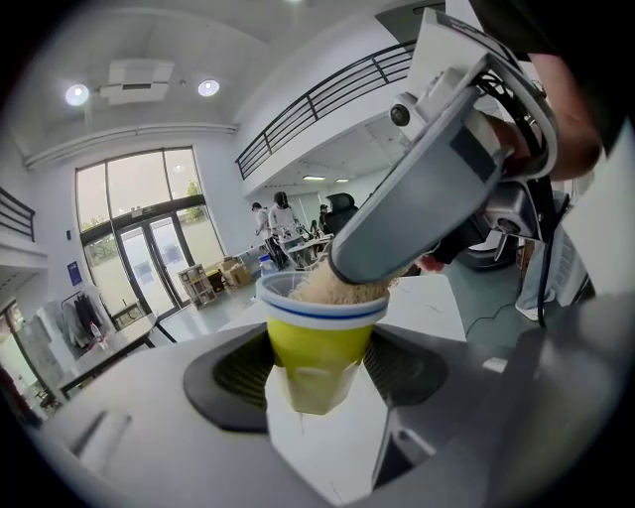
does the camera sit more than 3 meters from the spot at pixel (292, 179)
Yes or no?
Yes
How far is the spot at pixel (292, 126) from where the picture was taken? No need to be exact.
2.9 meters
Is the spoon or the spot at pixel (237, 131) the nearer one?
Not in this picture
